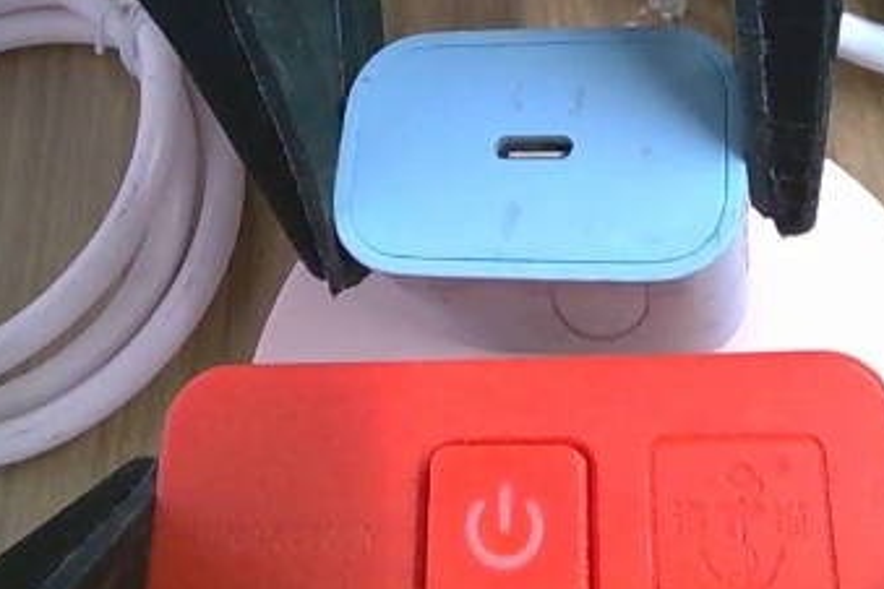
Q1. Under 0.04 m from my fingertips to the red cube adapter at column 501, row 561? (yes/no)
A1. Yes

